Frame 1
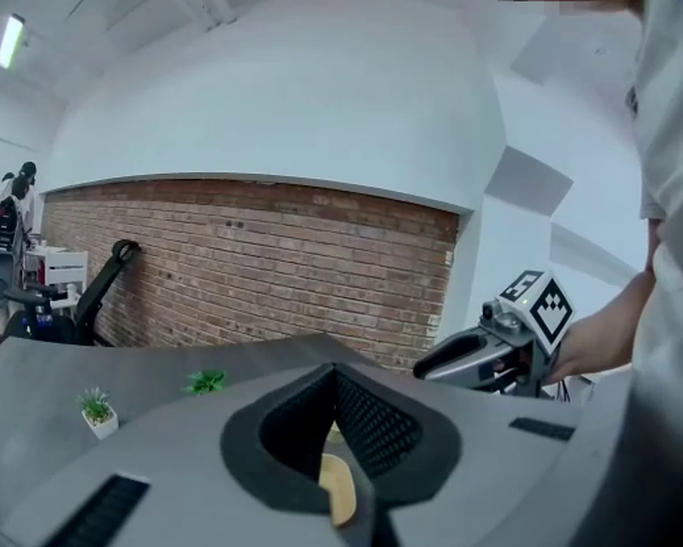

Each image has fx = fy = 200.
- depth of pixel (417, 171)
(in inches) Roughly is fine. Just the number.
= 30
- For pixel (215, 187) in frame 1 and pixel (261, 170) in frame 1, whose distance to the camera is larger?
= pixel (215, 187) in frame 1
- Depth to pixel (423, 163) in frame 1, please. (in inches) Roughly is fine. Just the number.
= 29
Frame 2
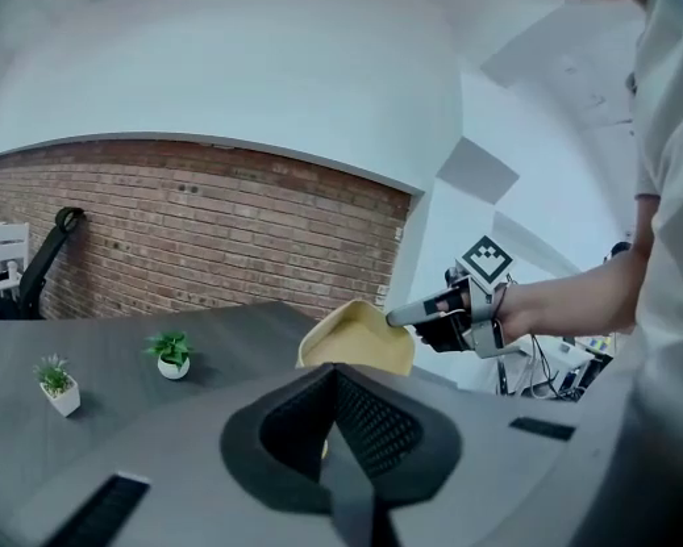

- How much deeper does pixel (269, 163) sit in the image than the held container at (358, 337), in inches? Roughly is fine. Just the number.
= 21
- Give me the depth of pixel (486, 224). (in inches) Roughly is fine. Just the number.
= 35
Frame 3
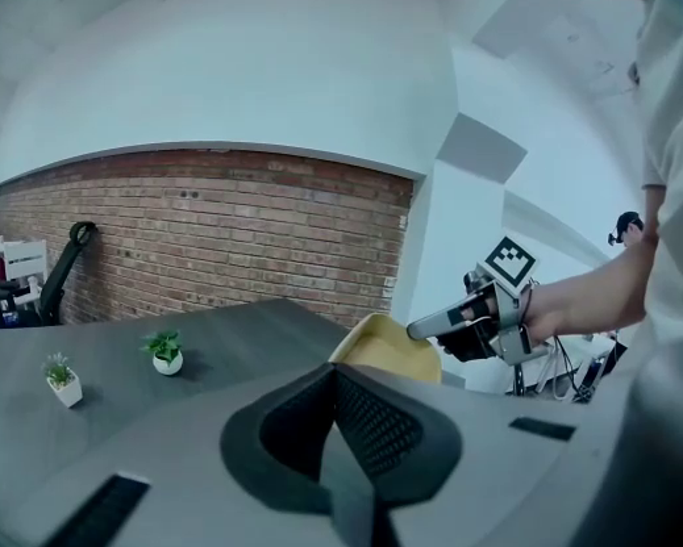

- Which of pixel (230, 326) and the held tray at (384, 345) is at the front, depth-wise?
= held tray at (384, 345)
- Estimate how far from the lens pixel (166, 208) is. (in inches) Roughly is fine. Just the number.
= 31
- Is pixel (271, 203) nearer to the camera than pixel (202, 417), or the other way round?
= pixel (202, 417)
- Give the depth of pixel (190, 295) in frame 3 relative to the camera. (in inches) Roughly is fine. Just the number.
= 35
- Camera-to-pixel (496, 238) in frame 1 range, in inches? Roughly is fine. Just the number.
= 27
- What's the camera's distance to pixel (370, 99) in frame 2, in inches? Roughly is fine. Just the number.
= 29
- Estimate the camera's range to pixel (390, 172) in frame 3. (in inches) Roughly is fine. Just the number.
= 33
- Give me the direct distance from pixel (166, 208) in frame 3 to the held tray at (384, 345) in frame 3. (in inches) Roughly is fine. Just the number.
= 47
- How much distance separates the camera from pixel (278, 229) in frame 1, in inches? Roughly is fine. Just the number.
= 37
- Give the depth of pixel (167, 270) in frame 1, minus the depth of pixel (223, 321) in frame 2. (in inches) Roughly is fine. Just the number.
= 15
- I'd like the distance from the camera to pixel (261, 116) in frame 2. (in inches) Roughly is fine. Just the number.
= 26
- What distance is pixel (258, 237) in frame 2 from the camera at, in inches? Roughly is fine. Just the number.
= 35
